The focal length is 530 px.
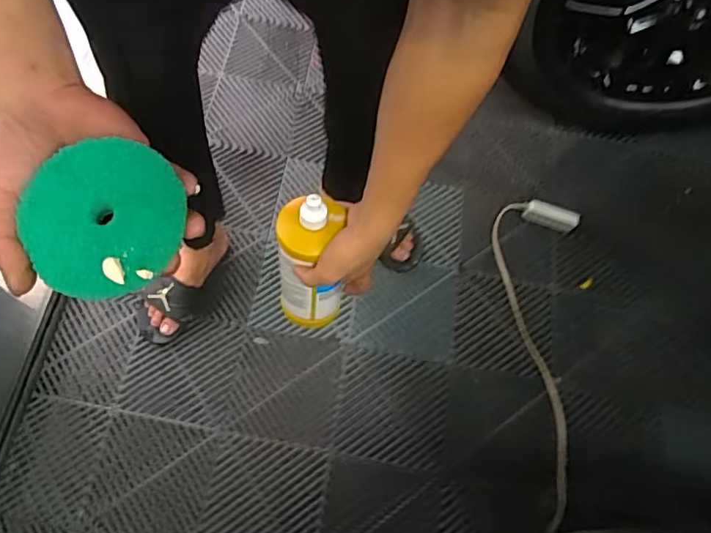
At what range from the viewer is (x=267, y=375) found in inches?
38.56

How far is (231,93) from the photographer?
120.7 centimetres

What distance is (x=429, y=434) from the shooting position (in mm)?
976

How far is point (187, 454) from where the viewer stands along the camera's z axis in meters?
0.90

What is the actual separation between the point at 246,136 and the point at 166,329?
1.544ft

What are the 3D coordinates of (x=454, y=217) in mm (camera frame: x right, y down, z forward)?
(204, -103, 1144)

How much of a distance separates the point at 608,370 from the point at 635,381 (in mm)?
55

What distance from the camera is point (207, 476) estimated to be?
896 mm

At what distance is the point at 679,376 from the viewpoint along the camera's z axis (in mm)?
1119

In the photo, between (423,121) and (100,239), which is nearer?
(100,239)

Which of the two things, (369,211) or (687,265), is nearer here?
(369,211)

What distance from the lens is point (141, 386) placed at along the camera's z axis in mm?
933

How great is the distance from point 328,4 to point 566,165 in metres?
0.80

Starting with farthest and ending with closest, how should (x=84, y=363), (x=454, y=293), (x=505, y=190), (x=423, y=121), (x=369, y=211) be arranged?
(x=505, y=190), (x=454, y=293), (x=84, y=363), (x=369, y=211), (x=423, y=121)

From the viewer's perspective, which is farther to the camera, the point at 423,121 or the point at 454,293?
the point at 454,293

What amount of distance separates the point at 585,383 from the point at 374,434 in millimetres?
449

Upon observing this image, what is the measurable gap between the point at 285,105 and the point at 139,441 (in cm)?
77.9

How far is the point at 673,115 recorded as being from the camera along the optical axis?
1232 mm

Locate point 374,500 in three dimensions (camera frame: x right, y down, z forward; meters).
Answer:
(0.031, 0.402, 0.924)

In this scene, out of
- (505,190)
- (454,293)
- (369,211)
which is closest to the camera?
(369,211)

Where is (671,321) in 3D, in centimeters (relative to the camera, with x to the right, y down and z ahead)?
(64.1, 11.1, 115.4)

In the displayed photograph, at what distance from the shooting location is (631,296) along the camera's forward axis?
116.0cm

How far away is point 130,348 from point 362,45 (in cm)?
67.3
